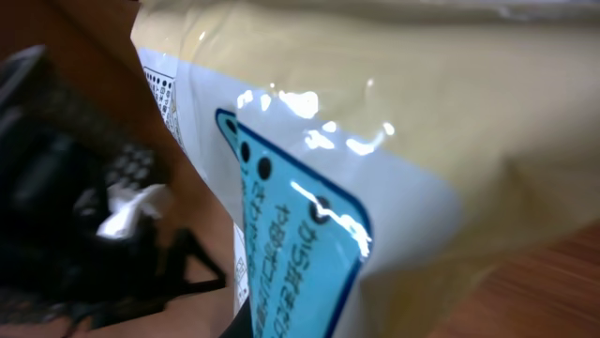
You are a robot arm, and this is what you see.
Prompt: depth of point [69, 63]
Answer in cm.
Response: It's roughly 73.3 cm from the lens.

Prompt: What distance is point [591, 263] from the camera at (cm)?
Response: Estimated at 24.4 cm.

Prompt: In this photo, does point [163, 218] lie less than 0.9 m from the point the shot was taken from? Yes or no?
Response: yes

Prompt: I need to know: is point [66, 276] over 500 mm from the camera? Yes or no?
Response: no

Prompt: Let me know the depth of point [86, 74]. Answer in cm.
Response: Point [86, 74] sits about 76.2 cm away.

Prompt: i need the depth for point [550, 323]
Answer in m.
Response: Its depth is about 0.238 m.

